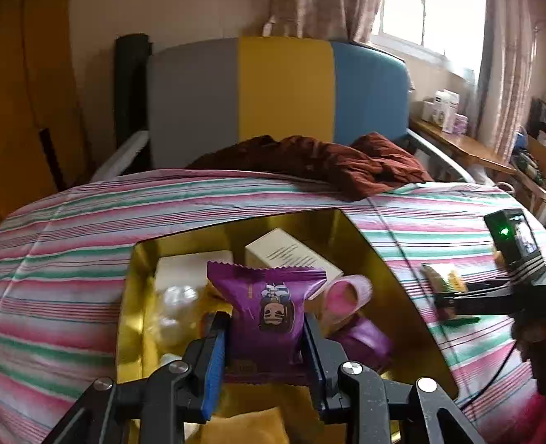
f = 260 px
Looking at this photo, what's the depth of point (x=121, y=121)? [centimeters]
93.6cm
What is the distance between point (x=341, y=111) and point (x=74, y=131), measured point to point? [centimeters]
129.5cm
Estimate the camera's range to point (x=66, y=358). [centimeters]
19.3cm
